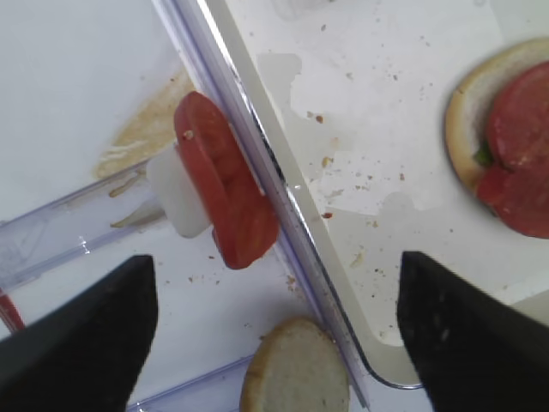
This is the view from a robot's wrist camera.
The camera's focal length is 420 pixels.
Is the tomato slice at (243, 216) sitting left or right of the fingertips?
left
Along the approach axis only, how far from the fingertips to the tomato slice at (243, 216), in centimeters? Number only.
7.4
